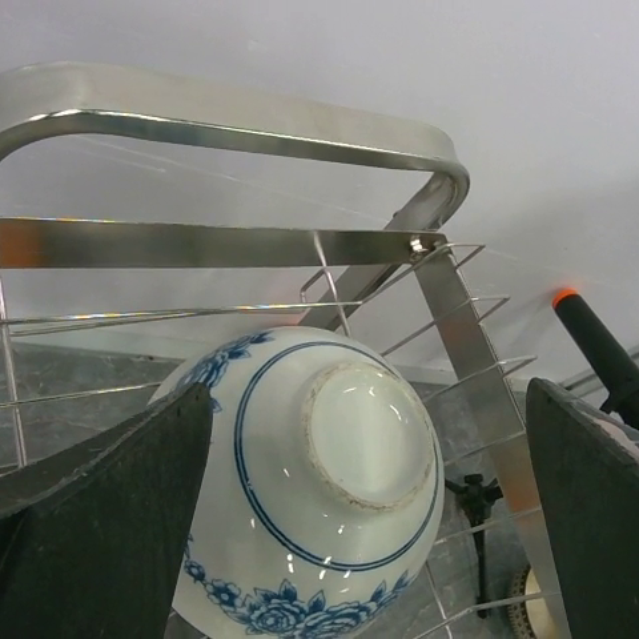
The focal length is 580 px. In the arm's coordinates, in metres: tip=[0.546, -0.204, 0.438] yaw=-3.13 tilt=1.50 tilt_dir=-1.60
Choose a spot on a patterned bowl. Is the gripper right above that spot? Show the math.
Patterned bowl: pixel (320, 506)
Where the gripper would land: (325, 424)
Error right in the picture ≈ 0.005 m
Error up in the picture ≈ -0.020 m
Picture right, in the arm's axes = (cos(yaw), sin(yaw)) = (cos(-3.13), sin(-3.13)) = (-1.000, -0.012)
Picture up, in the arm's axes = (-sin(yaw), cos(yaw)) = (0.012, -1.000)
Move = error right × picture right + error up × picture up = 0.005 × (-1.000, -0.012) + (-0.020) × (0.012, -1.000) = (-0.005, 0.020) m
Goal = tip + move = (0.546, -0.204) + (-0.005, 0.020) = (0.541, -0.184) m
Length of the move = √((-0.005)² + 0.020²) = 0.021 m
Lined up (within 0.02 m)? 0.021 ≥ 0.02, so no
